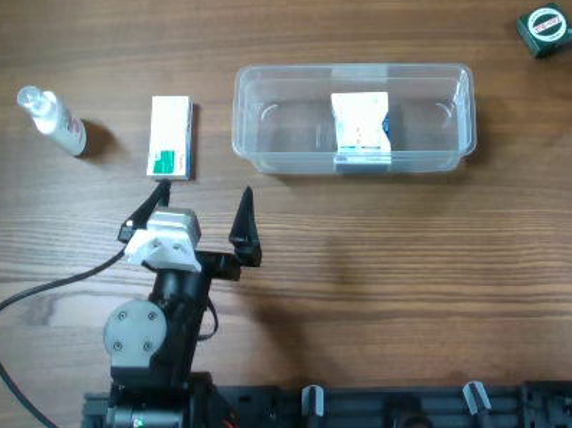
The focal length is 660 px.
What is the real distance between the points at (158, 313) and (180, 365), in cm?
8.9
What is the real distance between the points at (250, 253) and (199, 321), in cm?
8.7
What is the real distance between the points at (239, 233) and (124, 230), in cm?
12.4
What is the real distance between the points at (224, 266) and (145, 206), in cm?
11.9
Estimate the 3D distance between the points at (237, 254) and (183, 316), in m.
0.084
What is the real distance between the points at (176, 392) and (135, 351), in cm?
8.9
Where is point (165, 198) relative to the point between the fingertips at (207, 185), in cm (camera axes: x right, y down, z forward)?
-5.0, 1.5, 0.6
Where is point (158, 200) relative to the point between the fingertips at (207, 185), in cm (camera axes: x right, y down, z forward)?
-5.2, 1.6, -1.2
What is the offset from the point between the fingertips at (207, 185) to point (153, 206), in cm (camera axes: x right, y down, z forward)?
-5.4, 2.2, -2.4
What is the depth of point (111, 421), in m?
0.635
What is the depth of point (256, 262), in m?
0.726
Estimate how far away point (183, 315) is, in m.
0.669
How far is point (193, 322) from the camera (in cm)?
67.6
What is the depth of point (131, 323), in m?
0.592
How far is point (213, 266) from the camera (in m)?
0.682
